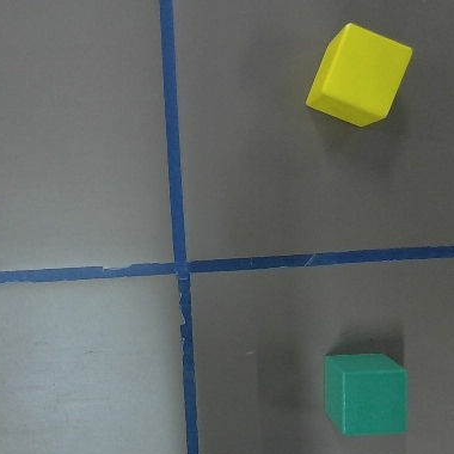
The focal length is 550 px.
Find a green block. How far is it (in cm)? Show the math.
Pixel: (366, 385)
Edges: (325, 394), (406, 394)
Apparent size = 406 - 325 = 81 px
True size ≈ 6.2 cm
Depth = focal length × true size / apparent size = 550 × 6.2 / 81 = 42.1 cm
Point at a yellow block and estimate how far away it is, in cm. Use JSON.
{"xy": [363, 65], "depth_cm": 37.9}
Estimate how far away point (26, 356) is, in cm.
45.2
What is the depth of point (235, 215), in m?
0.440
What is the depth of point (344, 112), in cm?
40.9
